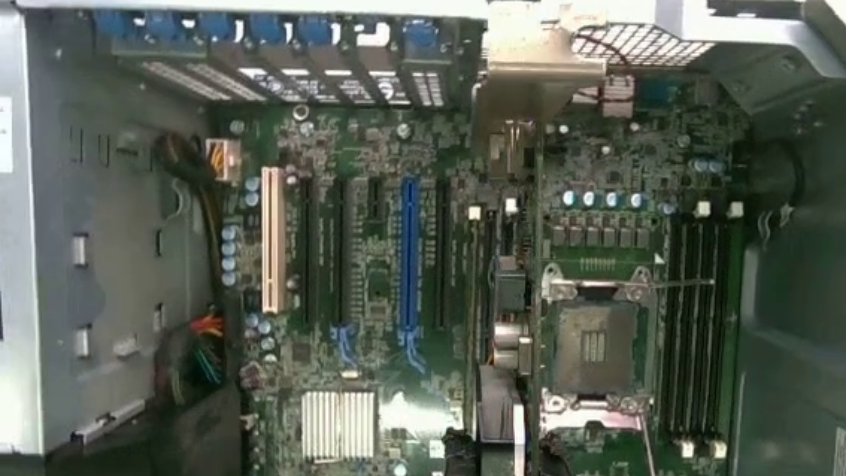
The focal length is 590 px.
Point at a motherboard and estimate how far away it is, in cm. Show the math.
Location: (379, 251)
Edges: (228, 318), (737, 290)
Size in pixels = √((737 - 228)² + (318 - 290)²) = 510 px
Actual size ≈ 31.2 cm
Distance = focal length · actual size / size in pixels = 590 · 31.2 / 510 = 36.1 cm
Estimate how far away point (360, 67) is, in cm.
26.7
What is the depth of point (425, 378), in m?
0.366
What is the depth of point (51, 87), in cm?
22.0
